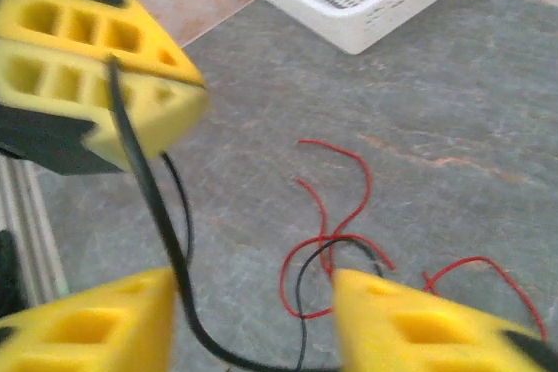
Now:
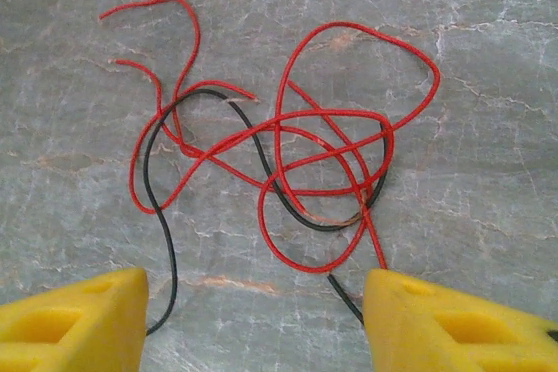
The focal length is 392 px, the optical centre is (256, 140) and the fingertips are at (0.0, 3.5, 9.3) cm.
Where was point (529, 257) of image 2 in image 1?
out of view
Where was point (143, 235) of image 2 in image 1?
[272, 321]
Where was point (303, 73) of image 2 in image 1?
[437, 271]
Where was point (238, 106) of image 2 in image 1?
[380, 268]
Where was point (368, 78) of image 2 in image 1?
[486, 304]
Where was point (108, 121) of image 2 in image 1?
[274, 221]
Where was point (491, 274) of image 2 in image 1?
out of view
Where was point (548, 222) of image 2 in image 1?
out of view
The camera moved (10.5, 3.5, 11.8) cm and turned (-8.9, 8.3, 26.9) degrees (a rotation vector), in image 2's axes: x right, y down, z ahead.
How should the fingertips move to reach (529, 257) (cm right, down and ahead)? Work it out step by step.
Same point in image 1: out of view, so can't triangulate
Depth by eye ≈ 19.0 cm
Right of the camera ≈ 13.4 cm
Down from the camera ≈ 5.7 cm
Offset = (right, down, depth) − fingertips = (13.4, 5.7, 19.0) − (0.0, 3.5, 9.3) = (13.4, 2.2, 9.7) cm
Is that point where the fingertips would close? no
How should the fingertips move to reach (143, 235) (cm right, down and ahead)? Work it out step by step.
Same point in image 1: (272, 321)
Lens distortion: small
Corrected for the turn = (272, 321) rotated by (8.9, -8.3, -26.9) degrees = (280, 240)
Shift in x = 280 − 143 = 137 px
Pixels from centre = 280 − 256 = 24 px
Depth = (focal length × move right − pixels from centre × move ahead) ÷ shift = (392 × 10.5 − 24 × 11.8) ÷ 137 = (4116 − 283.2) ÷ 137 = 3832.8 ÷ 137 = 28.0 cm
Right of the camera = (x − centre x) × depth ÷ focal length = (143 − 256) × 28.0 ÷ 392 = -8.1 cm
Down from the camera = (y − centre y) × depth ÷ focal length = (235 − 140) × 28.0 ÷ 392 = 6.8 cm
Offset = (right, down, depth) − fingertips = (-8.1, 6.8, 28.0) − (0.0, 3.5, 9.3) = (-8.1, 3.3, 18.7) cm
Is that point where the fingertips would close? no
